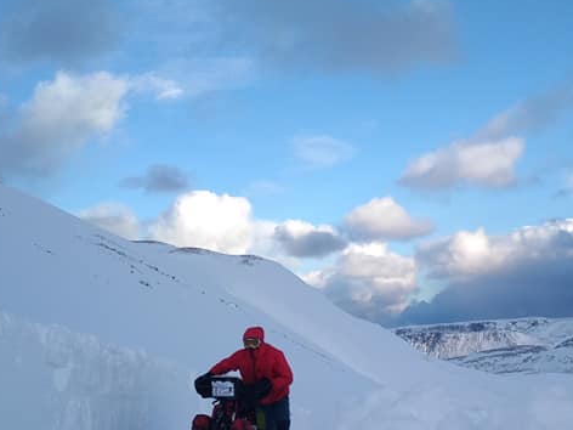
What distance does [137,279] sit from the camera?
1760 centimetres

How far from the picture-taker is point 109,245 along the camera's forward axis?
23.0m

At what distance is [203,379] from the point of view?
8382 millimetres

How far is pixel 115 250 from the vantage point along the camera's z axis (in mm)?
22410

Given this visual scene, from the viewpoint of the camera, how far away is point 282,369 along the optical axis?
8.63 m

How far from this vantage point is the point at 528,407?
2.04 metres

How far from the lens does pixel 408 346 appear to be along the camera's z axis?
120 ft
